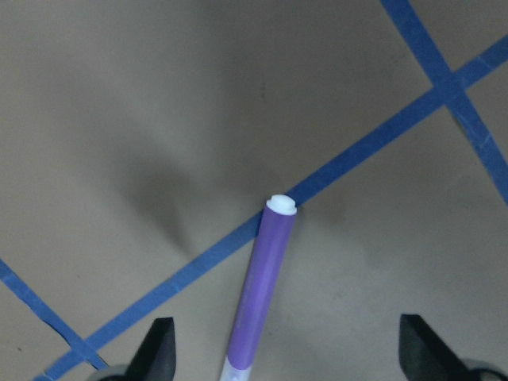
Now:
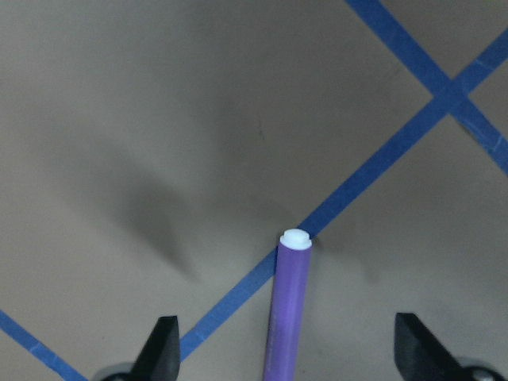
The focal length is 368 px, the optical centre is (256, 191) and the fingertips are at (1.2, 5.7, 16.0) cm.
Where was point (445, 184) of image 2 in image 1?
[430, 173]
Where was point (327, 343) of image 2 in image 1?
[296, 309]
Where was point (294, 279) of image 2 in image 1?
[274, 243]
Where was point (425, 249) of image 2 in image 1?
[402, 232]
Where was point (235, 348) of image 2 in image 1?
[208, 301]
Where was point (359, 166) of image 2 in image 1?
[353, 143]
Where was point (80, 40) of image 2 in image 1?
out of view
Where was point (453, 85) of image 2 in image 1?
[453, 78]
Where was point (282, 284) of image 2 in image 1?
[262, 247]
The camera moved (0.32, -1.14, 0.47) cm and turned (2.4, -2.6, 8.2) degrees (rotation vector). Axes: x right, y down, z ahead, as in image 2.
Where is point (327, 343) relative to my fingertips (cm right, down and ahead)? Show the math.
In image 1: (296, 309)
Lens distortion: small
With the camera's turn undone = (296, 309) rotated by (-2.4, 2.6, -8.2) degrees = (332, 319)
Parallax in y = 319 − 343 = -24 px
Pixels from centre = 319 − 191 = 128 px
Depth = (focal length × move down − pixels from centre × move ahead) ÷ parallax = (368 × (-1.14) − 128 × 0.47) ÷ (-24) = (-419.52 − 60.16) ÷ (-24) = -479.68 ÷ (-24) = 20.0 cm
Right of the camera = (x − centre x) × depth ÷ focal length = (327 − 256) × 20.0 ÷ 368 = 3.9 cm
Down from the camera = (y − centre y) × depth ÷ focal length = (343 − 191) × 20.0 ÷ 368 = 8.3 cm
Offset = (right, down, depth) − fingertips = (3.9, 8.3, 20.0) − (1.2, 5.7, 16.0) = (2.7, 2.6, 4.0) cm
Would the fingertips close on that exact spot? no
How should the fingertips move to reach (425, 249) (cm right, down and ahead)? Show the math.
In image 1: (402, 232)
Lens distortion: small
With the camera's turn undone = (402, 232) rotated by (-2.4, 2.6, -8.2) degrees = (428, 226)
Parallax in y = 226 − 249 = -23 px
Pixels from centre = 226 − 191 = 35 px
Depth = (focal length × move down − pixels from centre × move ahead) ÷ parallax = (368 × (-1.14) − 35 × 0.47) ÷ (-23) = (-419.52 − 16.45) ÷ (-23) = -435.97 ÷ (-23) = 19.0 cm
Right of the camera = (x − centre x) × depth ÷ focal length = (425 − 256) × 19.0 ÷ 368 = 8.7 cm
Down from the camera = (y − centre y) × depth ÷ focal length = (249 − 191) × 19.0 ÷ 368 = 3.0 cm
Offset = (right, down, depth) − fingertips = (8.7, 3.0, 19.0) − (1.2, 5.7, 16.0) = (7.5, -2.7, 3.0) cm
Would the fingertips close on that exact spot? no
